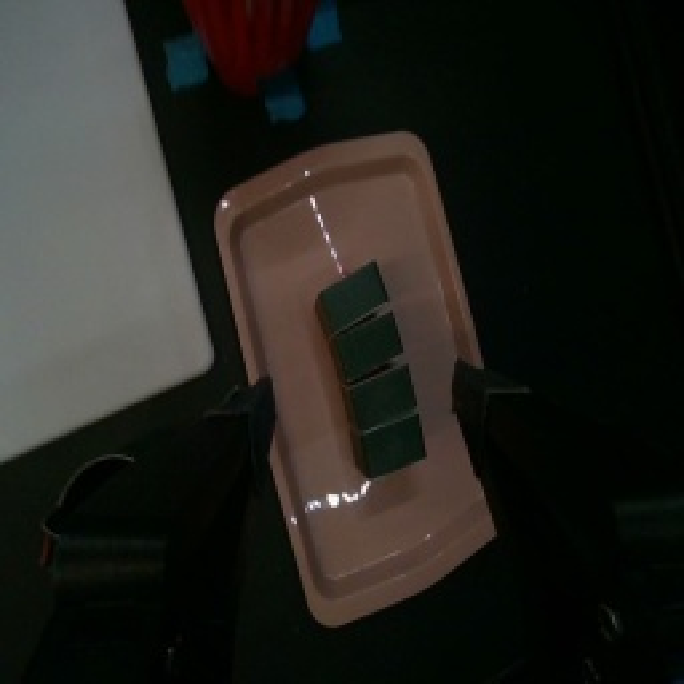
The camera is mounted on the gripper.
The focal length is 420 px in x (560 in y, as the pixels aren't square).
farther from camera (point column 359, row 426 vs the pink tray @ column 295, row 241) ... The pink tray @ column 295, row 241.
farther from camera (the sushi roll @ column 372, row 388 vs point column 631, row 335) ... Point column 631, row 335.
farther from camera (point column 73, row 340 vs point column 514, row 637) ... Point column 514, row 637.
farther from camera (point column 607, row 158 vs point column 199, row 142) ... Point column 607, row 158.
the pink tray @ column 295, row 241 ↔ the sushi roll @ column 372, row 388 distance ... 9.3cm.
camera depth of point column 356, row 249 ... 28.8cm.
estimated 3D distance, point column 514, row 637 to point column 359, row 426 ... 17.2cm.
